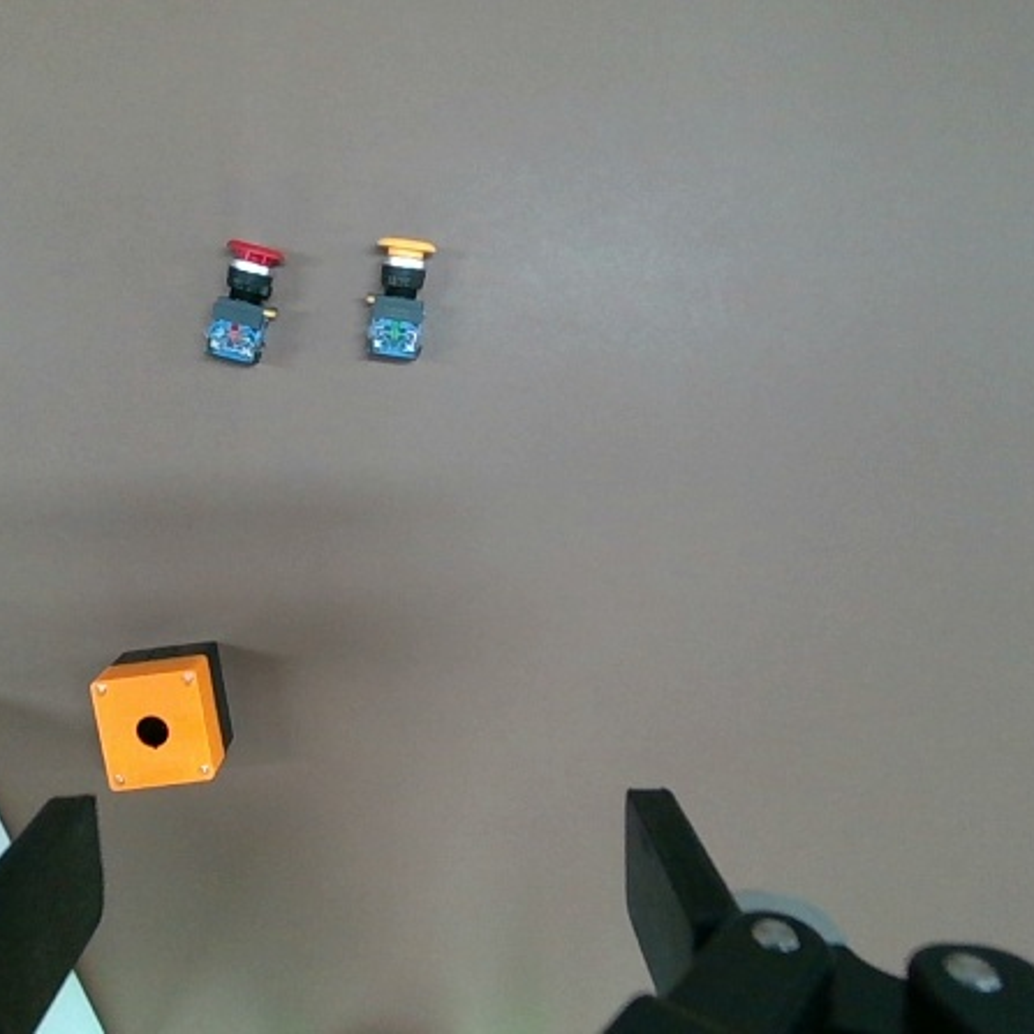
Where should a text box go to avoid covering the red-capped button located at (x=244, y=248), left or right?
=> Right
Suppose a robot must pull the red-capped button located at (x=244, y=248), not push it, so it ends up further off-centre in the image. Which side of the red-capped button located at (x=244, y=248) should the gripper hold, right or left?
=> Left
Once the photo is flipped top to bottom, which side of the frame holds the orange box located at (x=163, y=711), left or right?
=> Left
